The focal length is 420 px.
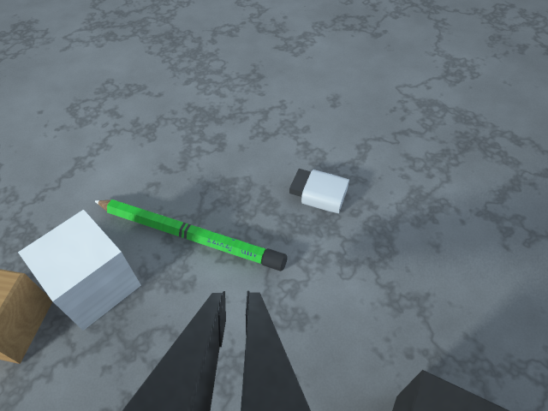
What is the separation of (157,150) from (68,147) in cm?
6.2

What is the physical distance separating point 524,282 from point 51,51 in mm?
376

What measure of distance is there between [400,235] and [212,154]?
12.5 cm

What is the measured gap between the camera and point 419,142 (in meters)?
0.271

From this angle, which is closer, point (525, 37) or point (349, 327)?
point (349, 327)

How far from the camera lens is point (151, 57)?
1.094 feet

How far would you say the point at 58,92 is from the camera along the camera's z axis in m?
0.308

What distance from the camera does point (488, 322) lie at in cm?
20.0

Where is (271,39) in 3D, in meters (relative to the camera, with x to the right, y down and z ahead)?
(-0.002, -0.138, 0.345)

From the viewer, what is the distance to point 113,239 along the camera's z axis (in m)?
0.229

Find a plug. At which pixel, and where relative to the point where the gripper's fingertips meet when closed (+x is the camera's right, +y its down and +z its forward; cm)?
(319, 189), offset (4.0, -4.8, 7.0)

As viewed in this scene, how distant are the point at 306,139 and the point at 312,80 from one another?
0.063 meters

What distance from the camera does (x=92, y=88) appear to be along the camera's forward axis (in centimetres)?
31.1

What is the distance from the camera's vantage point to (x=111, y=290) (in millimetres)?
196

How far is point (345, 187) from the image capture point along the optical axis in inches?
9.24

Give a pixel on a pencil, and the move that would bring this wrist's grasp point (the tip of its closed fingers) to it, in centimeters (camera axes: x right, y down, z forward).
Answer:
(197, 234), offset (-2.6, -2.4, 5.7)

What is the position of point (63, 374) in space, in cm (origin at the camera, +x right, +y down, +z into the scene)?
(-9.6, 7.7, 18.6)

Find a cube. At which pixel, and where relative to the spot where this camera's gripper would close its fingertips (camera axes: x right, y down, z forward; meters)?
(80, 269), offset (-0.070, -0.011, 0.016)

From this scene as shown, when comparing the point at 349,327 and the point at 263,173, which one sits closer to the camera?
the point at 349,327
